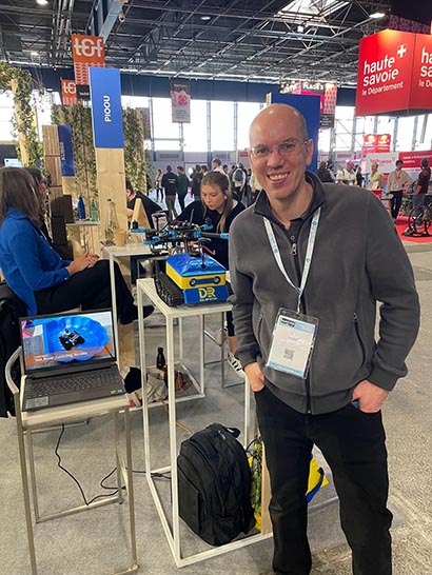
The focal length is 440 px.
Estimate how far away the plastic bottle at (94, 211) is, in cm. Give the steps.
Endpoints: (94, 198), (94, 221)
Actual span ≈ 26.4 cm
Apparent span = 221 − 198 = 23 px
Depth = focal length × actual span ÷ apparent span = 440 × 26.4 ÷ 23 = 505.0 cm
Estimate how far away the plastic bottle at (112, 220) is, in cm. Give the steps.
Endpoints: (112, 200), (110, 240)
Actual span ≈ 30.0 cm
Apparent span = √((112 − 110)² + (240 − 200)²) = 40 px
Depth = focal length × actual span ÷ apparent span = 440 × 30.0 ÷ 40 = 330.0 cm
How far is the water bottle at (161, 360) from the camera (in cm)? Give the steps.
Endpoints: (161, 346), (161, 370)
Actual span ≈ 15.1 cm
Apparent span = 370 − 346 = 24 px
Depth = focal length × actual span ÷ apparent span = 440 × 15.1 ÷ 24 = 276.8 cm
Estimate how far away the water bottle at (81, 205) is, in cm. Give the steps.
Endpoints: (80, 194), (81, 219)
Actual span ≈ 31.6 cm
Apparent span = √((81 − 80)² + (219 − 194)²) = 25 px
Depth = focal length × actual span ÷ apparent span = 440 × 31.6 ÷ 25 = 556.2 cm
